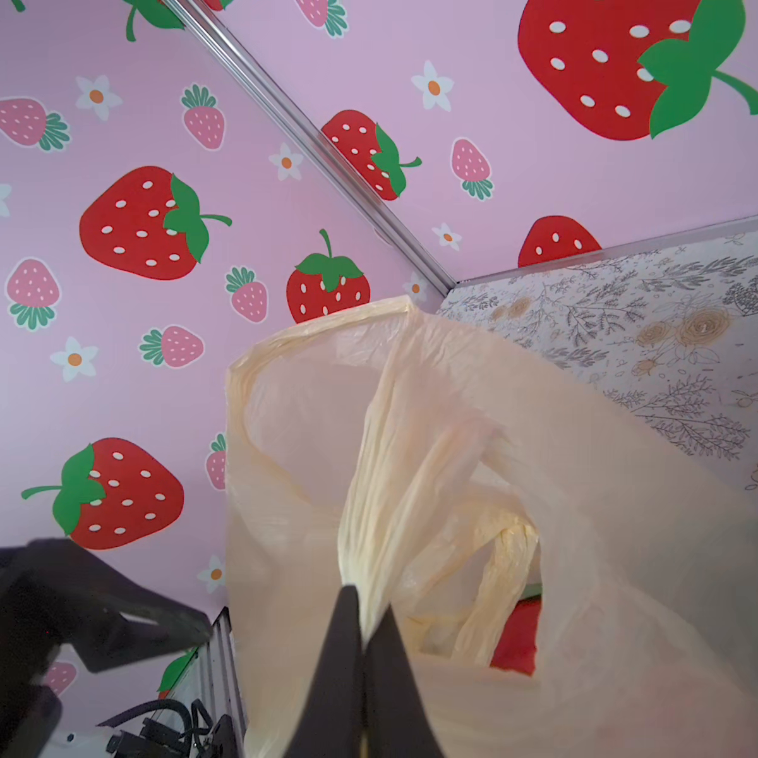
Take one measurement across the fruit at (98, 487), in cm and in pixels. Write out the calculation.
Real span ≈ 16.4 cm
Edge pixels: (75, 454), (136, 539)
Span in pixels = √((136 − 75)² + (539 − 454)²) = 105 px
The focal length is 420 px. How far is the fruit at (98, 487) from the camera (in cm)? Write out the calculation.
Distance = focal length × real span / span in pixels = 420 × 16.4 / 105 = 65.6 cm
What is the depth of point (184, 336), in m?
0.73
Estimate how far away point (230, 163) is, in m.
0.74
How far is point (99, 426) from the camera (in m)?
0.68
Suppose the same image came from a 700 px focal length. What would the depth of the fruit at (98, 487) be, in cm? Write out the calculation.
Distance = focal length × real span / span in pixels = 700 × 16.4 / 105 = 109.3 cm
